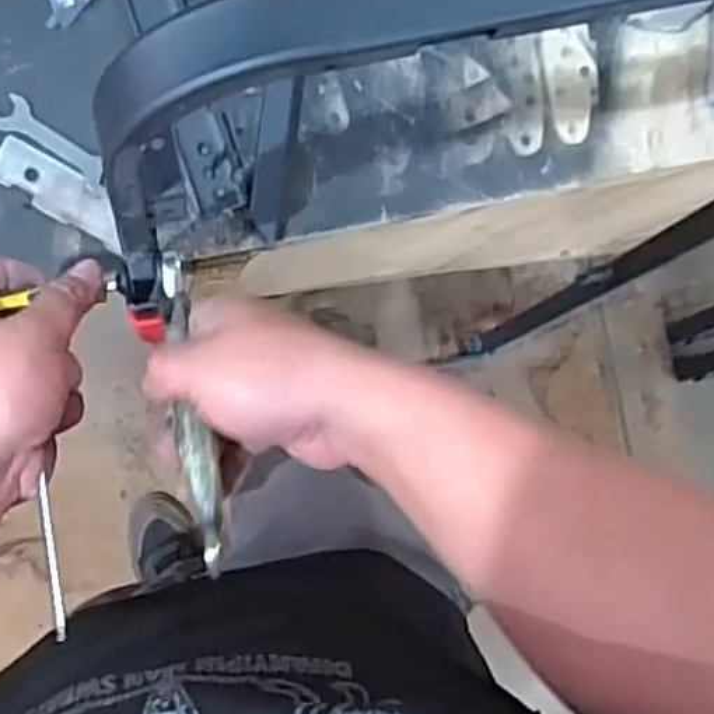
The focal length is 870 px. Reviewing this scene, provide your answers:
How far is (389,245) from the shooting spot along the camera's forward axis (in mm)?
1165

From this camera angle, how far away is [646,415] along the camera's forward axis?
150.4 centimetres

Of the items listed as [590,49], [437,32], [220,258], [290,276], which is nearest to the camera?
[437,32]

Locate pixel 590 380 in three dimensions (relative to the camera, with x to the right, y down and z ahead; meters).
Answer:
(0.358, 0.043, 1.491)

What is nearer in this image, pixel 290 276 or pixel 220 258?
pixel 220 258

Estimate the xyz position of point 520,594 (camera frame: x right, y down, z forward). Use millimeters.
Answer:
(65, 100, 374)

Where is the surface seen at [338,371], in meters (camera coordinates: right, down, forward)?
(-0.011, 0.007, 0.394)

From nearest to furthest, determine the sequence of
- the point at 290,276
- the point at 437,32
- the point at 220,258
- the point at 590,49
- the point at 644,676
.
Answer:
the point at 437,32 → the point at 644,676 → the point at 220,258 → the point at 590,49 → the point at 290,276

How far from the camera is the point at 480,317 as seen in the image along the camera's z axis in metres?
1.46

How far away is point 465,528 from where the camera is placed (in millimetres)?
385

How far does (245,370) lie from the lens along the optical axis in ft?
1.31

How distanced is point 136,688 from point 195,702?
2.8cm

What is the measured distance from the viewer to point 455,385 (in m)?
0.39

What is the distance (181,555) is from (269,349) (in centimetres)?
95.0

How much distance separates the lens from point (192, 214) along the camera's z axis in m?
0.60

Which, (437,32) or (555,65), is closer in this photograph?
(437,32)

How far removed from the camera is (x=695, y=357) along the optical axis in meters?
1.49

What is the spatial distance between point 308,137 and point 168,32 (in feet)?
1.03

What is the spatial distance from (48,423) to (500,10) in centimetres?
25.8

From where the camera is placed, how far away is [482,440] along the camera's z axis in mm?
376

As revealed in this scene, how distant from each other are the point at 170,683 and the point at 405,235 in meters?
0.88
